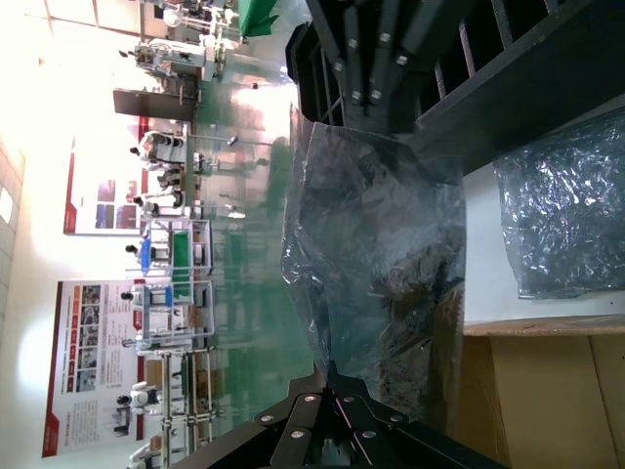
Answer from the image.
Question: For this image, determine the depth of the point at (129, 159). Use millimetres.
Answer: Roughly 7122 mm.

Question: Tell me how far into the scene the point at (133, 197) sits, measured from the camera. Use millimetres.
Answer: Roughly 7017 mm.

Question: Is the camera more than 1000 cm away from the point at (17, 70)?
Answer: No.

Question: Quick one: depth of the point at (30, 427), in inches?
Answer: Roughly 228.0 in.

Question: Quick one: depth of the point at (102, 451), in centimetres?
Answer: Roughly 604.6 cm.

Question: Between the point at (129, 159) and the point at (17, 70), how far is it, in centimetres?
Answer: Roughly 206.6 cm.

